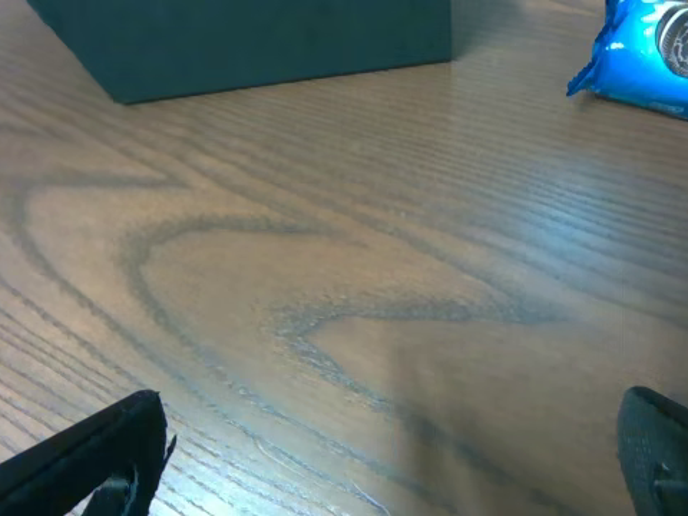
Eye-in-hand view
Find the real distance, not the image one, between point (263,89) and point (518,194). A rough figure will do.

about 6 inches

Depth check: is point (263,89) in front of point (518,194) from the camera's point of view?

no

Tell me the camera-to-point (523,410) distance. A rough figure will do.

about 6 inches

